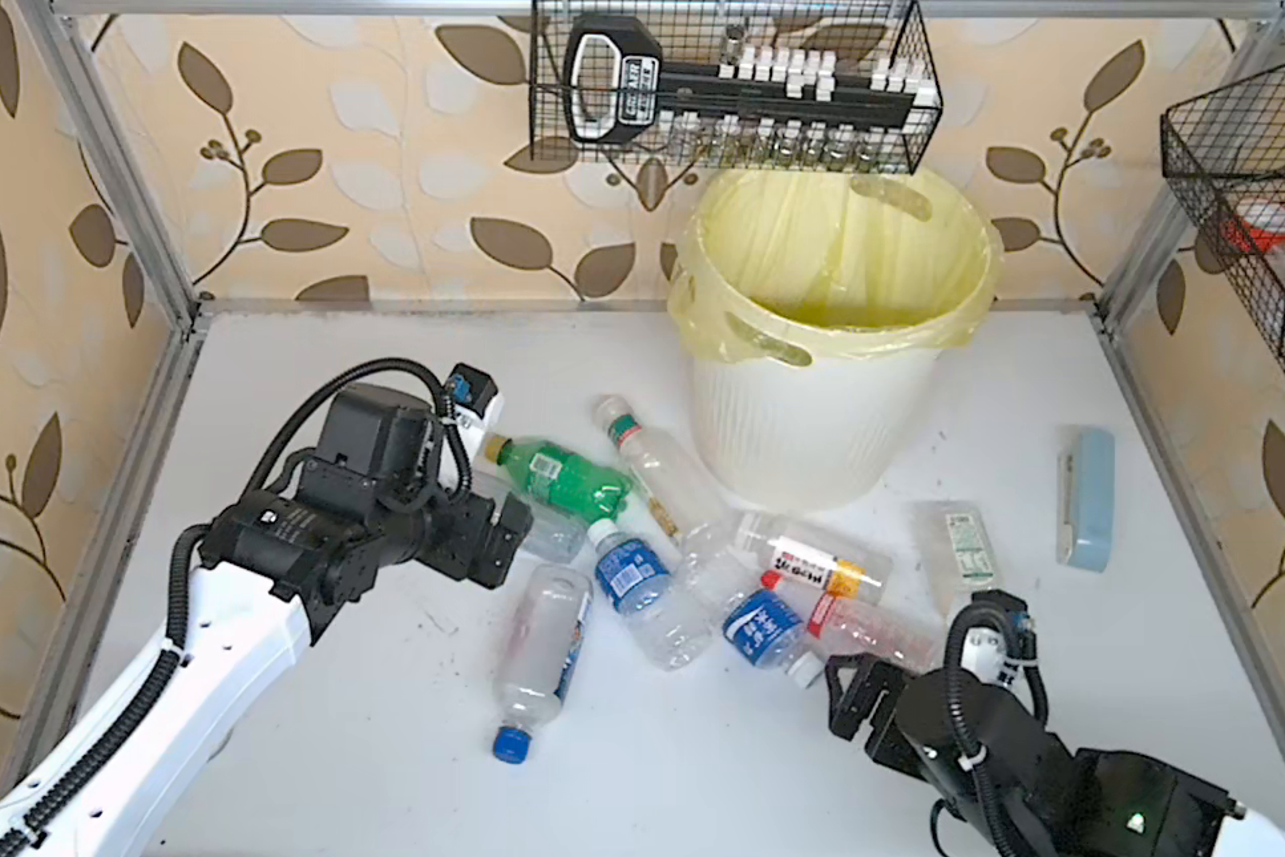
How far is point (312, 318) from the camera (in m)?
1.226
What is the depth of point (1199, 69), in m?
1.003
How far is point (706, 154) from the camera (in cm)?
88.6
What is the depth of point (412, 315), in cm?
122.2
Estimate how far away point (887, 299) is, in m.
1.040
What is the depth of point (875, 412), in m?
0.900
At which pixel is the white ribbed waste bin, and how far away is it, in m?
(809, 437), 0.929 m
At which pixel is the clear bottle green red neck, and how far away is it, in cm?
(663, 477), 102.6 cm
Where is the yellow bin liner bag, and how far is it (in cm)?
(797, 267), 106.0 cm
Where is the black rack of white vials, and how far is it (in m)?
(829, 106), 0.831 m
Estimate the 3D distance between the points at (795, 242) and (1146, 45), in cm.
39.6
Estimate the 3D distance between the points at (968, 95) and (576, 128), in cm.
44.3
